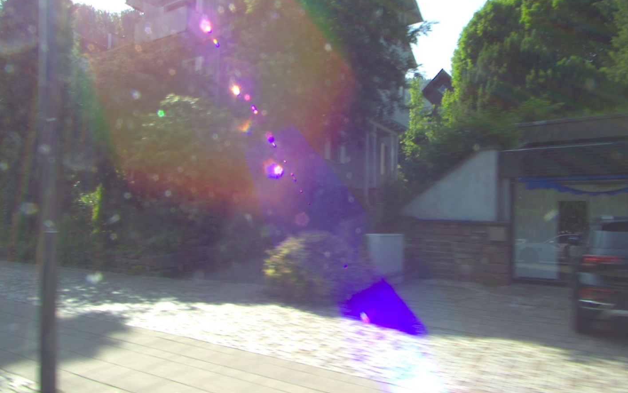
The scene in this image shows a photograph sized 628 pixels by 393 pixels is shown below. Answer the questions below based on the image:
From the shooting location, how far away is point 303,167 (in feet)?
63.6

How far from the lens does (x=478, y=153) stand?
1071 centimetres

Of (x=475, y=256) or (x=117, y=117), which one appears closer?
(x=475, y=256)

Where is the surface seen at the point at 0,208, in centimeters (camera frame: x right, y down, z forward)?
(-1238, 46, 1717)

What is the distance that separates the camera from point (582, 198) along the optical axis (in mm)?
10909

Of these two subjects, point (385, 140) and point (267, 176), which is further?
point (385, 140)

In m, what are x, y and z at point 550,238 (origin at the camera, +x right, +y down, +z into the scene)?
(6.11, 1.05, 11.25)

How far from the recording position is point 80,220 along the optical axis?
45.7 ft

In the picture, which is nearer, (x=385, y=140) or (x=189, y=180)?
(x=189, y=180)

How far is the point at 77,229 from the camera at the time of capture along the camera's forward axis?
1377 cm

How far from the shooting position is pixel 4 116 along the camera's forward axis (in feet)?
65.8

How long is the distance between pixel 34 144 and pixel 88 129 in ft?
7.13

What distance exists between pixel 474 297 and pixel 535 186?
11.0 feet

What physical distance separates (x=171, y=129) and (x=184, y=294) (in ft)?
17.5

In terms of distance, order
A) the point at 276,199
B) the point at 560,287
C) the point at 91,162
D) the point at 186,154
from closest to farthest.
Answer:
the point at 560,287 < the point at 186,154 < the point at 276,199 < the point at 91,162

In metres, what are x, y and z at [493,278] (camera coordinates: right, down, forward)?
(4.19, 1.84, 10.13)

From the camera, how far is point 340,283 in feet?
24.8

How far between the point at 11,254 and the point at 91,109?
5.28m

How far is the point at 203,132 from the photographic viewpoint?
38.8ft

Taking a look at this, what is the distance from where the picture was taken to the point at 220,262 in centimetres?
1156

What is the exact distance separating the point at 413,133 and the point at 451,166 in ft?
104

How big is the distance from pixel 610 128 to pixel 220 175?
10.8 metres

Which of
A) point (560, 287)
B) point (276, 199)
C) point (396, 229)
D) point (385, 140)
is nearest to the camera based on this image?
point (560, 287)
